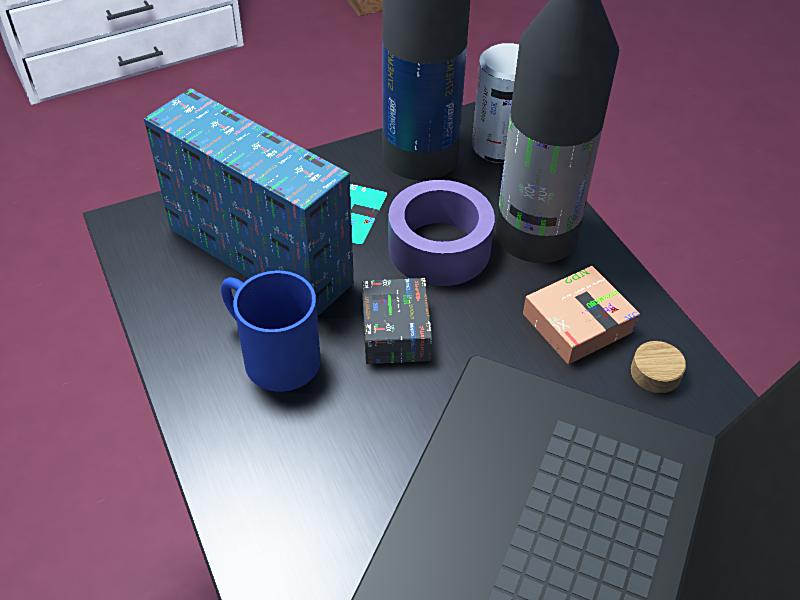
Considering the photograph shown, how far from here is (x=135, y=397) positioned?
5.839 ft

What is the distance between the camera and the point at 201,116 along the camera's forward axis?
884 mm

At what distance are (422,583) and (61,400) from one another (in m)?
1.243

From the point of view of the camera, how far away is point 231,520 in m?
0.768

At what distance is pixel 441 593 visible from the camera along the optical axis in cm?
71.7

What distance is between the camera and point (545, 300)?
0.897 meters

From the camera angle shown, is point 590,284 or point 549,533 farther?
point 590,284

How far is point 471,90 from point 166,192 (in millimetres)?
1615

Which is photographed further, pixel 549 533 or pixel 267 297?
pixel 267 297

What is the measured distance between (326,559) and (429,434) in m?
0.147

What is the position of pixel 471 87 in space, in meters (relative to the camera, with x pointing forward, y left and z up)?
(2.449, -0.189, 0.560)

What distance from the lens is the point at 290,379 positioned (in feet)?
2.770

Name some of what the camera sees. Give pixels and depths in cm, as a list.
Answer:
- box [580, 314]: 88.5 cm

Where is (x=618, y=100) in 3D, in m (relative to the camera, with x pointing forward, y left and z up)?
(2.420, -0.569, 0.520)

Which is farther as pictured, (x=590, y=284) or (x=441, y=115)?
(x=441, y=115)

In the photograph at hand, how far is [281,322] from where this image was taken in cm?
88.7

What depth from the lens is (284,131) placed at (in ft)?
7.603

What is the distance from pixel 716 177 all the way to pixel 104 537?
157.8 cm
